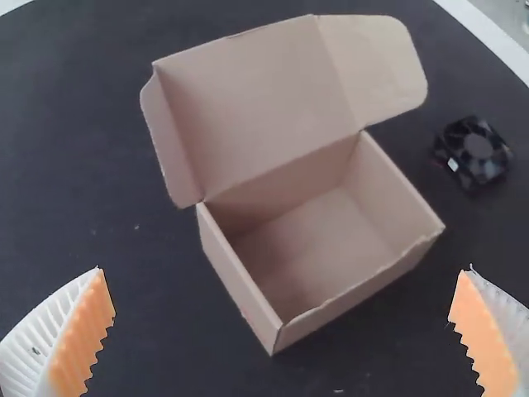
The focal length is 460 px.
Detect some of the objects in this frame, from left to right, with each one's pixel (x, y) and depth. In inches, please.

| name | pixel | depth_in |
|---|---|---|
| open cardboard box | [302, 217] | 18.7 |
| black cooling fan | [469, 148] | 20.3 |

